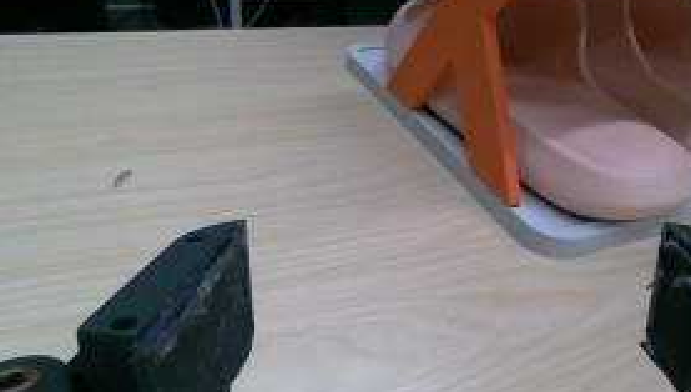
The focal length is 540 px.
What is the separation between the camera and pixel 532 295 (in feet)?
0.738

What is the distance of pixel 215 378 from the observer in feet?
0.284

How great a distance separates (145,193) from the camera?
275 millimetres

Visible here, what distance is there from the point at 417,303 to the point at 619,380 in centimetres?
8.3

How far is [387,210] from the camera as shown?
27.2 cm

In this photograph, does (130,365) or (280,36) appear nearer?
(130,365)

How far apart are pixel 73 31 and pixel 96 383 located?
1.828m

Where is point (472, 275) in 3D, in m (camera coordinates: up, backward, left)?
(-0.035, -0.234, -0.057)

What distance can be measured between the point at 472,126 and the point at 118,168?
0.601 ft

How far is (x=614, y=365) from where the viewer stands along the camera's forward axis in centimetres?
19.4

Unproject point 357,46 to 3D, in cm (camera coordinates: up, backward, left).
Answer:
(11.6, -43.2, -1.1)

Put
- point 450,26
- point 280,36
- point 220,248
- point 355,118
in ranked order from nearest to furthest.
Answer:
1. point 220,248
2. point 450,26
3. point 355,118
4. point 280,36

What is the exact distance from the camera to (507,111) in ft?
0.847

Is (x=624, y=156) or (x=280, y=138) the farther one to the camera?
(x=280, y=138)

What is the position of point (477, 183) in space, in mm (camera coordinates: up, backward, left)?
(6, -279, -70)

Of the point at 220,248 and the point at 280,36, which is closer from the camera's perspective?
the point at 220,248

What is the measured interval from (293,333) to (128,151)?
6.30 inches

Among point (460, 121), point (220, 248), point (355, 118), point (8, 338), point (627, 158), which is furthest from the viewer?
point (355, 118)

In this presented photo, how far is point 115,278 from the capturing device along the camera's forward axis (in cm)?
22.7

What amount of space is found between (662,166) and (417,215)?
120 mm

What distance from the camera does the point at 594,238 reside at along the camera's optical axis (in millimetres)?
246

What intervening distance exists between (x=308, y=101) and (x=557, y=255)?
19.9 centimetres

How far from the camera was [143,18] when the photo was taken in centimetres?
221.5
